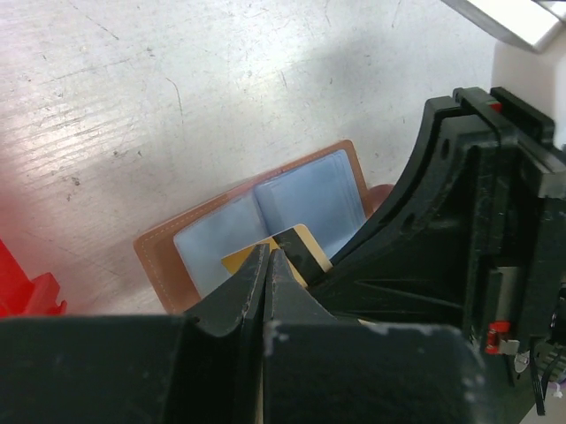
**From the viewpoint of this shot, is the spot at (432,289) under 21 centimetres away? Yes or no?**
Yes

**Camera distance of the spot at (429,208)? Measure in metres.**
Its depth is about 0.128 metres.

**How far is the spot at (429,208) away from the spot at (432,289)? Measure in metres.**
I get 0.048 metres.

